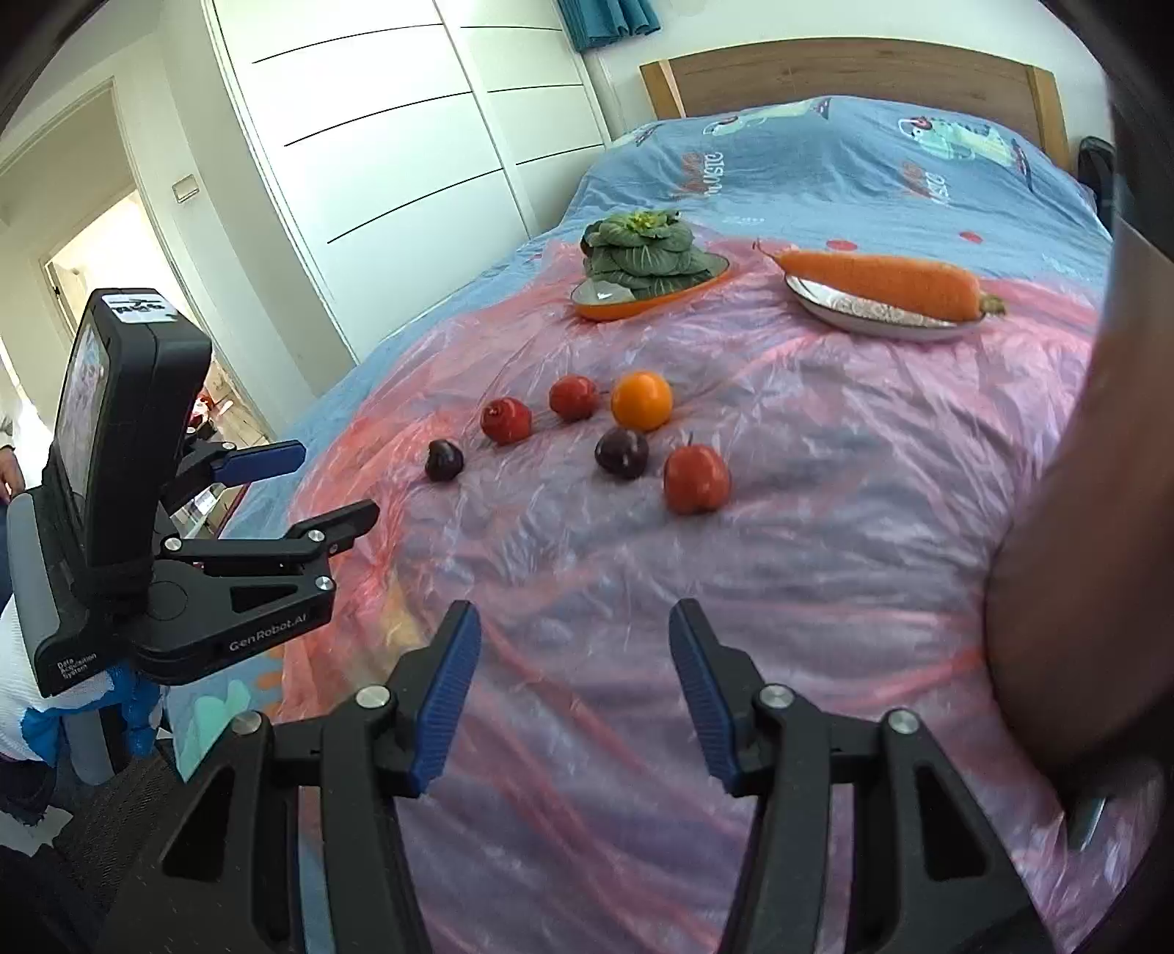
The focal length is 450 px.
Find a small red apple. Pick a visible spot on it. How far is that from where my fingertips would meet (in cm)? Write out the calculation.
Where the fingertips would meet: pixel (578, 616), depth: about 12.9 cm
Small red apple: pixel (695, 472), depth: about 20.5 cm
Forward = object depth - fingertip depth = 20.5 - 12.9 = 7.6 cm
Right of the fingertips: about 5.5 cm
Down from the fingertips: about -4.6 cm
Total distance = sqrt(forward^2 + right^2 + down^2) = sqrt(7.6^2 + 5.5^2 + (-4.6)^2) = 10.4 cm
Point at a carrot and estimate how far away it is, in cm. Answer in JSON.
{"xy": [935, 289], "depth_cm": 23.5}
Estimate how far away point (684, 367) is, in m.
0.299
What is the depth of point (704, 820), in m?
0.112
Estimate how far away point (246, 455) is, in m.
0.181
